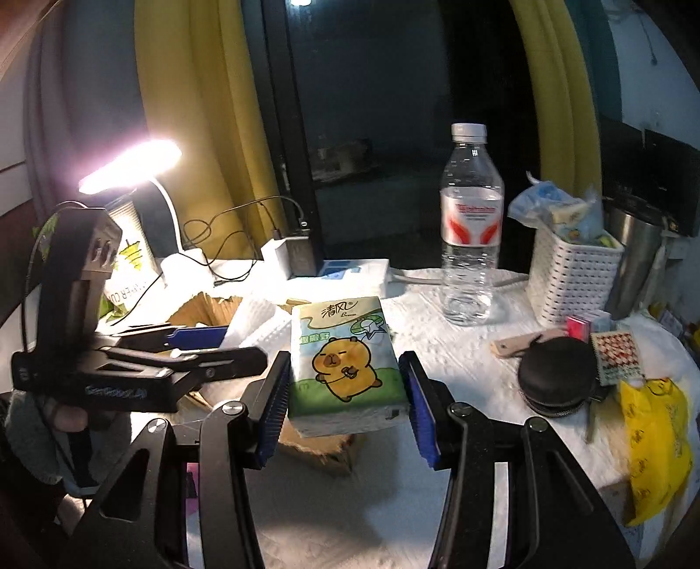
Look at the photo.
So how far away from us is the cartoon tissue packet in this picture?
9.7 cm
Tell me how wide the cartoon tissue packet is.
4.3 cm
